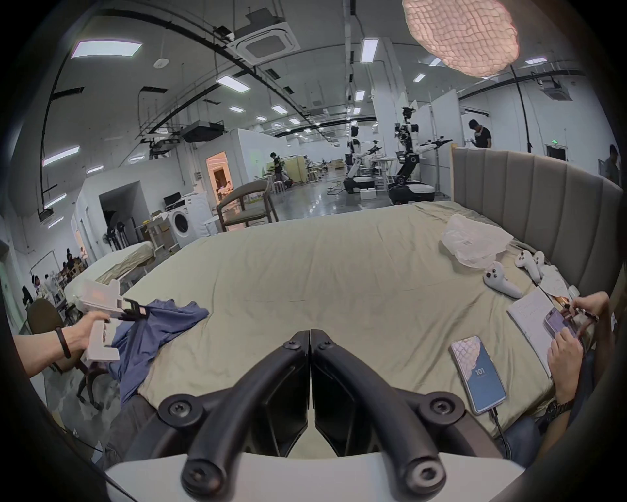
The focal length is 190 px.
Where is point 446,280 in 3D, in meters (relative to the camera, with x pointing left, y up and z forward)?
(-0.361, -0.078, 0.418)

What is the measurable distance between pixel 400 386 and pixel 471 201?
1038 mm

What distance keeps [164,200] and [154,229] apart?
1269 mm

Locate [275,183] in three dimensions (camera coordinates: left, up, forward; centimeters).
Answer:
(153.8, 268.9, 697.7)

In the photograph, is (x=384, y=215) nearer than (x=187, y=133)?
Yes

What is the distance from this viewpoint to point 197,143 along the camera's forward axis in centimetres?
641.4

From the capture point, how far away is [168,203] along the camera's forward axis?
19.511 ft

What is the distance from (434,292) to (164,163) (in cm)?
942.0

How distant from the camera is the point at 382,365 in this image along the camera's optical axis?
0.273 meters

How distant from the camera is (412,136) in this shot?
198.9cm

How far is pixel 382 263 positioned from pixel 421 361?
34.3 cm

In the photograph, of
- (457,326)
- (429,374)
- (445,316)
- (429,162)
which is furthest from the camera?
(429,162)

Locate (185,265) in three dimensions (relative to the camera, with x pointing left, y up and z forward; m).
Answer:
(0.715, -0.080, 0.874)

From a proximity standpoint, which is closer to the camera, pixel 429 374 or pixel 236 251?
pixel 429 374

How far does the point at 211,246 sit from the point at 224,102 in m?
8.396

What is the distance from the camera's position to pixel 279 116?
6637 millimetres

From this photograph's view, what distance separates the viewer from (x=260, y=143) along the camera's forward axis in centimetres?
723.6

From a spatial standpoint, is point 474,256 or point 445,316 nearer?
point 445,316

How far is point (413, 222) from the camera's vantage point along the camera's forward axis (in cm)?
79.7

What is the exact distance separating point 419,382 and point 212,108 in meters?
9.308

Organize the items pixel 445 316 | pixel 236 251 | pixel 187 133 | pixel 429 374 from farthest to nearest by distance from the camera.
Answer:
1. pixel 187 133
2. pixel 236 251
3. pixel 445 316
4. pixel 429 374

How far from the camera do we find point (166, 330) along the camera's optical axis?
394mm

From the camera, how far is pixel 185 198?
97.48 inches
